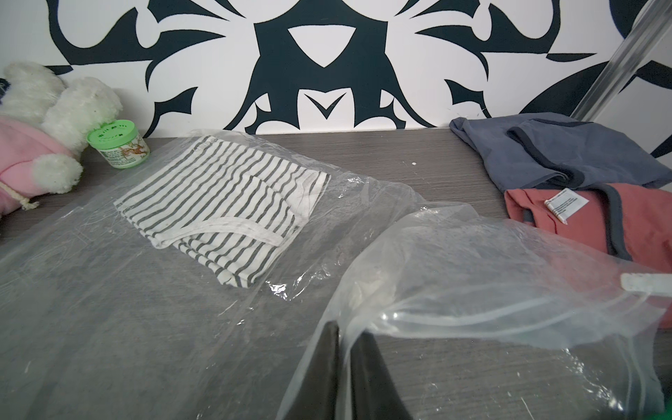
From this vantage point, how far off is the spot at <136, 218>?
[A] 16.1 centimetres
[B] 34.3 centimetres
[B]
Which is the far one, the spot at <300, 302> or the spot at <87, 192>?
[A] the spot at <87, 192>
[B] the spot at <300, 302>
[A]
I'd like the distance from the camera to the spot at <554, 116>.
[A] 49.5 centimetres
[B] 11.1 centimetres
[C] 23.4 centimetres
[A]
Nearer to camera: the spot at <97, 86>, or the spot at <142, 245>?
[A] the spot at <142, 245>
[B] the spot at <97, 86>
[A]
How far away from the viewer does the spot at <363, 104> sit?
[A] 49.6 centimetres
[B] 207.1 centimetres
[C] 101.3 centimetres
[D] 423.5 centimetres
[A]
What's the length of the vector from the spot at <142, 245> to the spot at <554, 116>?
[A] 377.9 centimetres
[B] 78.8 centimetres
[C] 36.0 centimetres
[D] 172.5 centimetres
[B]
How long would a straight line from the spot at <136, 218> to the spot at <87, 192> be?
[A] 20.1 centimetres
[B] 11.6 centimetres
[B]
